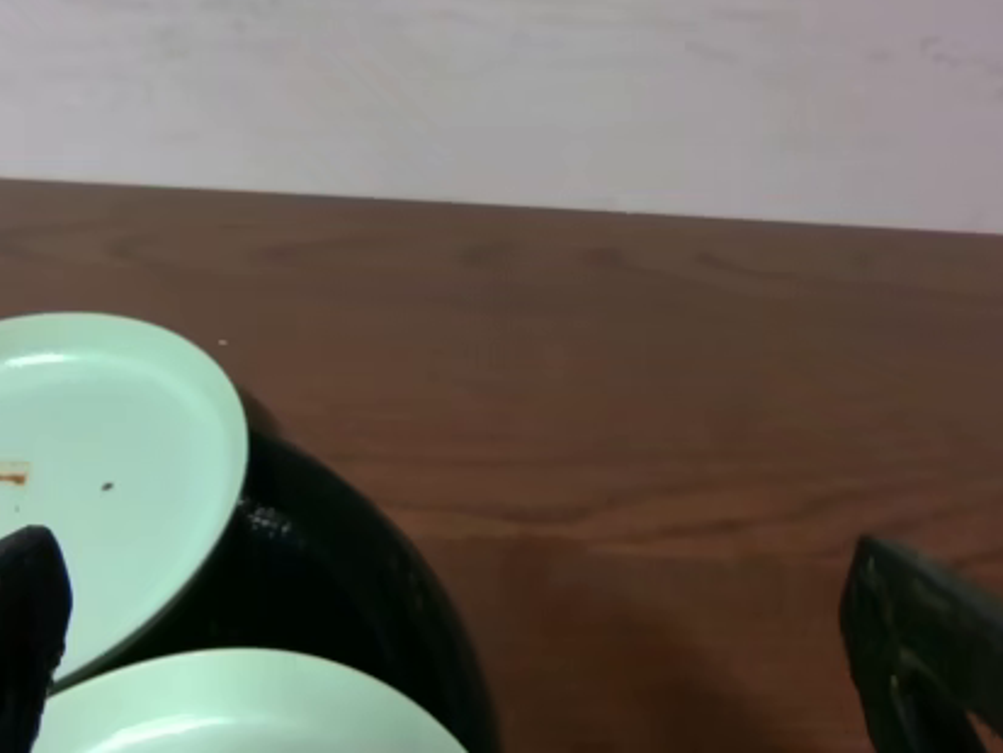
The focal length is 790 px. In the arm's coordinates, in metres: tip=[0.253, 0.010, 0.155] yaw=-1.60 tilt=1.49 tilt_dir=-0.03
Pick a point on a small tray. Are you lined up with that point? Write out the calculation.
Small tray: pixel (314, 584)
Where the gripper would land, going straight down: below the picture
Error right in the picture ≈ -0.049 m
Error up in the picture ≈ 0.138 m
Picture right, in the arm's axes = (cos(yaw), sin(yaw)) = (cos(-1.60), sin(-1.60)) = (-0.029, -1.000)
Picture up, in the arm's axes = (-sin(yaw), cos(yaw)) = (1.000, -0.029)
Move = error right × picture right + error up × picture up = -0.049 × (-0.029, -1.000) + 0.138 × (1.000, -0.029) = (0.139, 0.045) m
New position = tip + move = (0.253, 0.010) + (0.139, 0.045) = (0.392, 0.055) m
Distance to move = √(0.139² + 0.045²) = 0.146 m
Lined up (within 0.02 m)? 0.146 ≥ 0.02, so no
